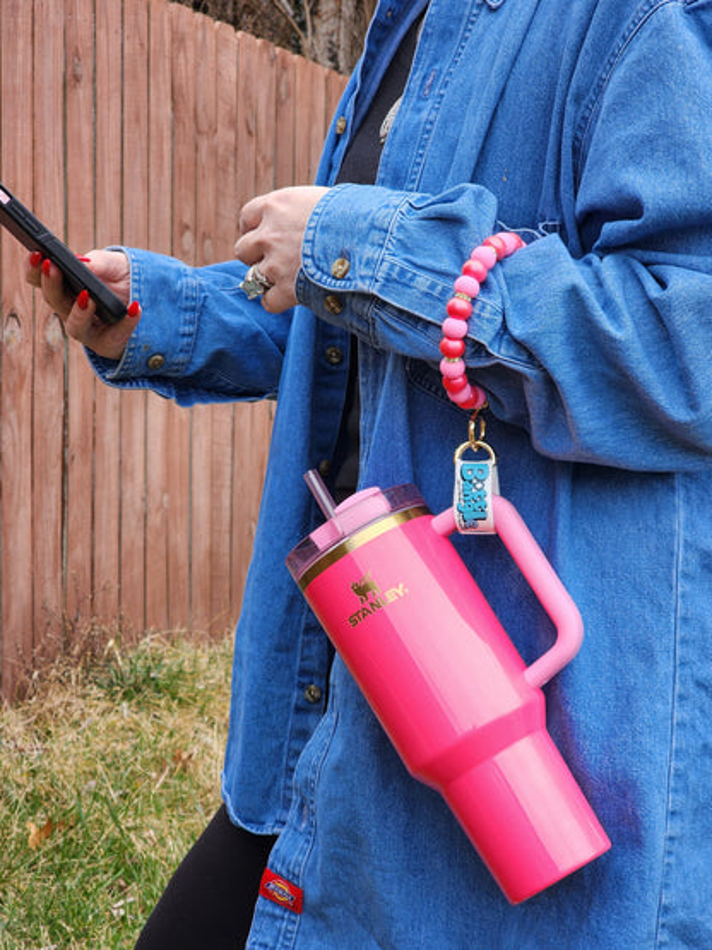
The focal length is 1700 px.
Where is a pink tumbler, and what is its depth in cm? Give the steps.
Pixel: (452, 675)
Endpoints: (312, 473), (565, 873)
Size in pixels = sqrt((565 - 312)**2 + (873 - 473)**2) = 473 px
True size ~ 29.2 cm
Distance from the camera = focal length * true size / size in pixels = 1700 * 29.2 / 473 = 104.9 cm
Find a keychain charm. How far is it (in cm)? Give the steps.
Pixel: (474, 485)
Endpoints: (473, 533), (474, 418)
Size in pixels = sqrt((474 - 473)**2 + (533 - 418)**2) = 115 px
True size ~ 7.2 cm
Distance from the camera = focal length * true size / size in pixels = 1700 * 7.2 / 115 = 106.4 cm
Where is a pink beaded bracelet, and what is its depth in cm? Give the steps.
Pixel: (464, 314)
Endpoints: (452, 401), (493, 235)
Size in pixels = sqrt((493 - 452)**2 + (401 - 235)**2) = 171 px
True size ~ 10.6 cm
Distance from the camera = focal length * true size / size in pixels = 1700 * 10.6 / 171 = 105.4 cm
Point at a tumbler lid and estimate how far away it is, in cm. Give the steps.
Pixel: (351, 522)
Endpoints: (288, 562), (413, 485)
Size in pixels = sqrt((413 - 288)**2 + (562 - 485)**2) = 147 px
True size ~ 9.3 cm
Distance from the camera = focal length * true size / size in pixels = 1700 * 9.3 / 147 = 107.6 cm
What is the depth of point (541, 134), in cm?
111.7
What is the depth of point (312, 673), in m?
1.33
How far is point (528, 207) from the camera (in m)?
1.13
